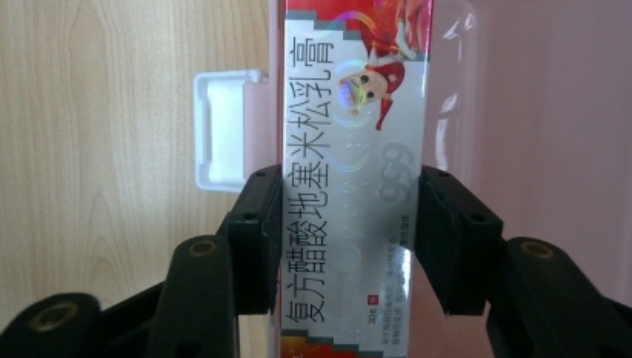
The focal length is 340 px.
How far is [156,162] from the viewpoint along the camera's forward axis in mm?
229

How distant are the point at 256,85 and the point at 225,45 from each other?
0.156 m

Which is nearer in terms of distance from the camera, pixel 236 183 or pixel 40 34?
pixel 236 183

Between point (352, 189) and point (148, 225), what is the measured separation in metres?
0.192

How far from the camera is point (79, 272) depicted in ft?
0.756

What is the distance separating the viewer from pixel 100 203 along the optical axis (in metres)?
0.227

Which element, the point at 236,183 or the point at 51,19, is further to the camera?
the point at 51,19

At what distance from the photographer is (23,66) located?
212 millimetres

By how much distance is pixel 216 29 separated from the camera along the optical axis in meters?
0.224

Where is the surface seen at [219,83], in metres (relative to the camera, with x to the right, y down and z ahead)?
(-0.036, -0.036, 0.124)

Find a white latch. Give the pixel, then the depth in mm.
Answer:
(223, 132), 126 mm

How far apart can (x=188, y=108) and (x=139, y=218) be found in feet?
0.277

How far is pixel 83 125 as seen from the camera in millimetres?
220

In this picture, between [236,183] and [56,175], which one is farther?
[56,175]

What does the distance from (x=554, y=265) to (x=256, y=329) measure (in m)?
0.228

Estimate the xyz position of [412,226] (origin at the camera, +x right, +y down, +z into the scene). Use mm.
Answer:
(26, 13, 92)

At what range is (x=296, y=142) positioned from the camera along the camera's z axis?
9.0 cm

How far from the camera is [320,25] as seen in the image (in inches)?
3.40
